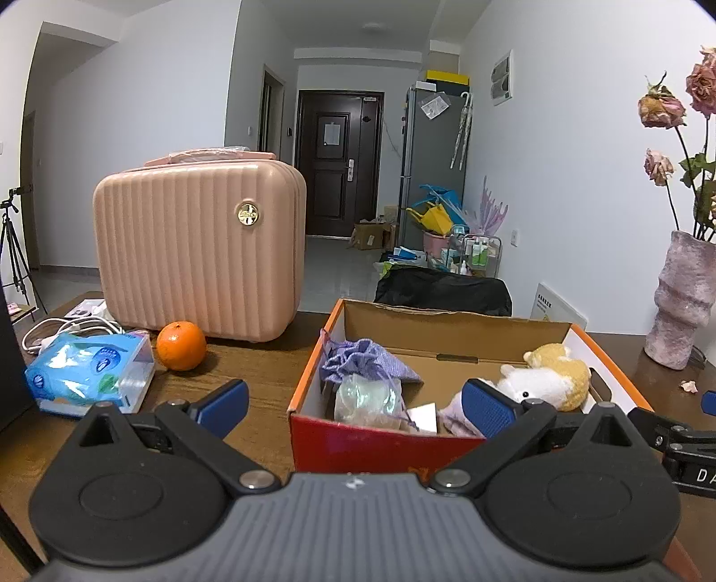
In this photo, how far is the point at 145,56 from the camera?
6.239ft

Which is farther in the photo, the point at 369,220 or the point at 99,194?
the point at 369,220

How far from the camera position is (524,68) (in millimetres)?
1381

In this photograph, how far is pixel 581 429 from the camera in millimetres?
73

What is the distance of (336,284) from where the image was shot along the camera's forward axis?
298.8 cm

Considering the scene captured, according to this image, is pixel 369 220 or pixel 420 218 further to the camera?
pixel 369 220

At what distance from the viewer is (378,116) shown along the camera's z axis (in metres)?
4.08

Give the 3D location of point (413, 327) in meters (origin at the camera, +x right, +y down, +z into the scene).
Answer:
(0.073, 0.035, 0.424)

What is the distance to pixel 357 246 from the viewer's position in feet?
13.71

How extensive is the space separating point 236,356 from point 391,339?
202 millimetres

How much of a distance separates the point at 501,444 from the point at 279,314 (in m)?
0.36

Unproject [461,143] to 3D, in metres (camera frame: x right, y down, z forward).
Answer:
(0.918, -1.367, 2.596)

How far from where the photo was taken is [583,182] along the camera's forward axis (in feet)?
3.33

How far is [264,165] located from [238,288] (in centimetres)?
14.9

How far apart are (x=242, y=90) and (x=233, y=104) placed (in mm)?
226

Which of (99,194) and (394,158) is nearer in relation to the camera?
(99,194)

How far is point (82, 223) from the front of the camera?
8.068 feet

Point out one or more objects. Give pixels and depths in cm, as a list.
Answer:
- pink ribbed suitcase [202, 251]: 37.3 cm
- blue tissue pack [90, 372]: 24.8 cm
- orange-rimmed cardboard box [309, 381]: 26.0 cm
- lilac drawstring pouch [358, 361]: 29.2 cm
